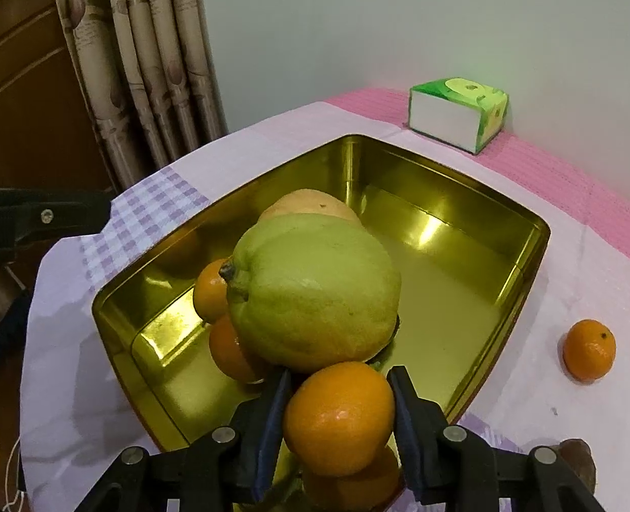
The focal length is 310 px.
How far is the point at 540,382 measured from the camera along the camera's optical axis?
0.138m

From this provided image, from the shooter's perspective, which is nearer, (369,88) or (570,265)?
(570,265)

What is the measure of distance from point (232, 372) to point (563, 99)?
47.3 centimetres

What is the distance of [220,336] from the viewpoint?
0.141 metres

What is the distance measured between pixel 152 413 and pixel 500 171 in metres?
0.371

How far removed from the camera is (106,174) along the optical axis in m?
0.970

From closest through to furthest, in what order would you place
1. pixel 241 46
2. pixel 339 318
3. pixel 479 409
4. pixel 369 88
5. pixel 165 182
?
pixel 339 318 < pixel 479 409 < pixel 165 182 < pixel 369 88 < pixel 241 46

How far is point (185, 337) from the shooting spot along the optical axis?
180 mm

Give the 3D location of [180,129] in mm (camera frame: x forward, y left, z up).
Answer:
(943, 460, 442)

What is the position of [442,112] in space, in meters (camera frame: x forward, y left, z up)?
(0.317, -0.143, 0.171)

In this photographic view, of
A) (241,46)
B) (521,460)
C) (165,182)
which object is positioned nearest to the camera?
(521,460)

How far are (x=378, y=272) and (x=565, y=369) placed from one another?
0.495ft

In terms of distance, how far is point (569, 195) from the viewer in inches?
10.47

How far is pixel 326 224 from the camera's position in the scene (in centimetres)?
11.3

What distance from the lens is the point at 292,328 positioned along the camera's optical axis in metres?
0.096

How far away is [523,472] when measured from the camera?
0.053 meters

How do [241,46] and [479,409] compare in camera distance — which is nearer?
[479,409]

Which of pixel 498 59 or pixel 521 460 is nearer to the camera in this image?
pixel 521 460

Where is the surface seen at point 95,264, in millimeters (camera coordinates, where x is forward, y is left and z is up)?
(240, 206, -1)

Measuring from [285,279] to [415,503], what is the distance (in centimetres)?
12.0

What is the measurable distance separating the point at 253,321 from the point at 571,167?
0.448m

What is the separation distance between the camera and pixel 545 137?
329mm

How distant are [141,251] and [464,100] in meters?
0.361
